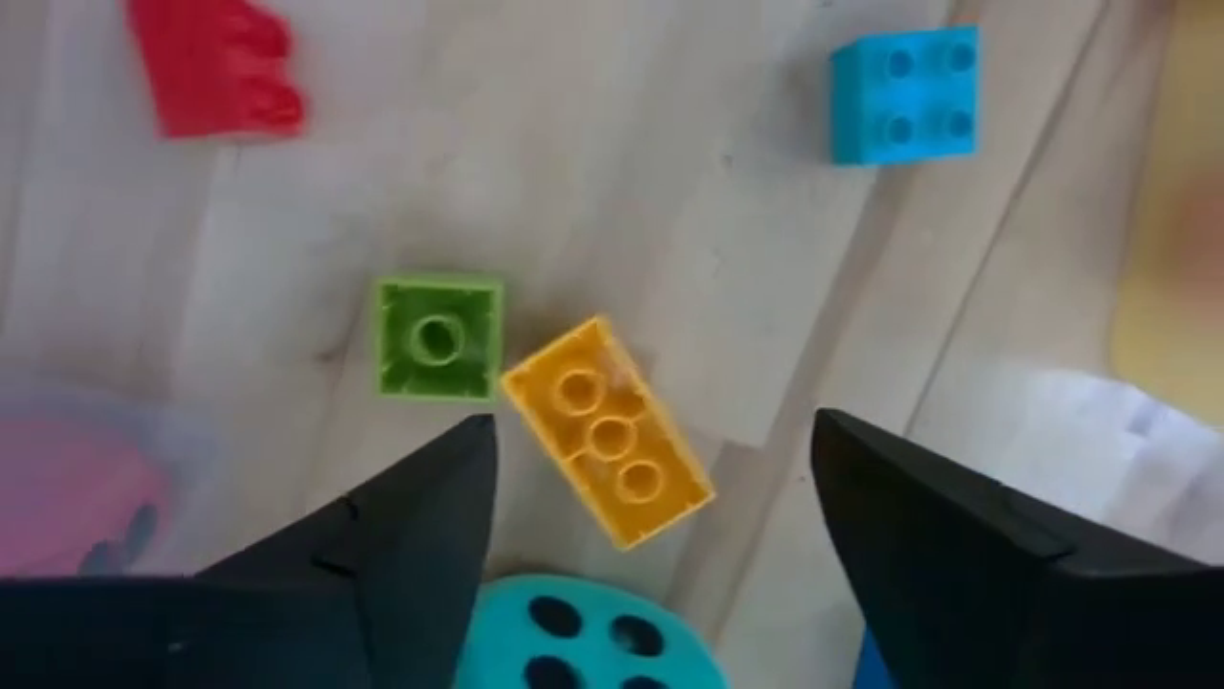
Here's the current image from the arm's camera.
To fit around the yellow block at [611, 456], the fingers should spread 3.2 centimeters.
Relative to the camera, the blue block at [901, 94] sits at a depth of 15.7 centimeters.
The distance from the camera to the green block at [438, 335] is 16.0 centimeters.
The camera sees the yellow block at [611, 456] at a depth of 16.9 centimeters.
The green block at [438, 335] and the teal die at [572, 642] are 9.0 centimeters apart.
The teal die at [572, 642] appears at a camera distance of 16.9 centimeters.
